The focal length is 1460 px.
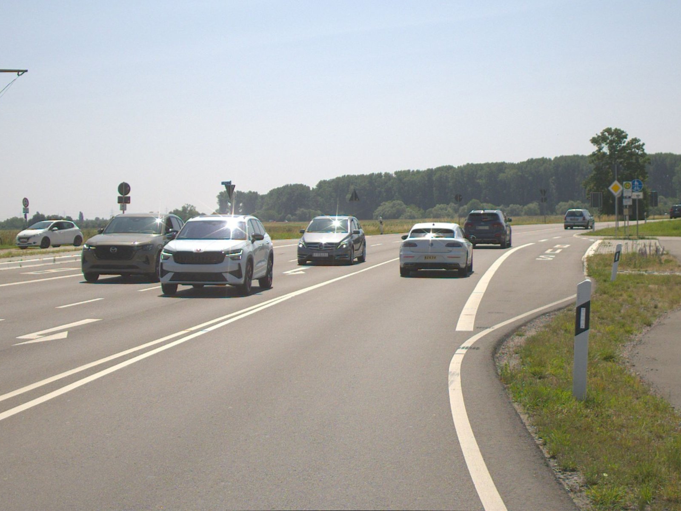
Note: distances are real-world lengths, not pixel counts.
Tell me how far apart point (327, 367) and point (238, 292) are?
15.2m

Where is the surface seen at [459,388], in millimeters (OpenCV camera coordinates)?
(1134, 1260, 13887)

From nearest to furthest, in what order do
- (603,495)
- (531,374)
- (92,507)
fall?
(92,507)
(603,495)
(531,374)

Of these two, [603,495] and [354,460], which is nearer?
[603,495]

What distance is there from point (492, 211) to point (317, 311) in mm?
38791

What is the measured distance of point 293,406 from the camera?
12.5 metres

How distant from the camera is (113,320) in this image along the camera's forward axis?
23.0 m

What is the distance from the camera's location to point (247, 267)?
30.2 m

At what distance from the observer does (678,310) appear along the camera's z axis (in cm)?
2768

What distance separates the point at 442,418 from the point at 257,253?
19090 mm

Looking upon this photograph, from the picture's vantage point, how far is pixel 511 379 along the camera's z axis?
14673mm

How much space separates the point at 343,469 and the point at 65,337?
36.0 ft

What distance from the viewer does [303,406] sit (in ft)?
41.0

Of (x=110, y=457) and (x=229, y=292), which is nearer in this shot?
(x=110, y=457)

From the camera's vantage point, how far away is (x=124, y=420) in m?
11.5

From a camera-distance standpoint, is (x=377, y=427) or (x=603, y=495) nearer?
(x=603, y=495)

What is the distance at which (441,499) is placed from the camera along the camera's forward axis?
27.0ft

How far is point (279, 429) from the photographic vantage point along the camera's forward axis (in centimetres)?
1111

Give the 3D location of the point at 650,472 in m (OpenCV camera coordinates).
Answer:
(1.88, 1.30, 8.84)

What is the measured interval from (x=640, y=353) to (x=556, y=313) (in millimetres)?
5778

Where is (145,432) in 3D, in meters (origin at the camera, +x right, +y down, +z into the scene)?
(-1.45, 1.30, 10.84)

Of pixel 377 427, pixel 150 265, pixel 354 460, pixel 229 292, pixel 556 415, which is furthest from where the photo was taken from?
pixel 150 265

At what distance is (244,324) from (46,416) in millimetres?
10364
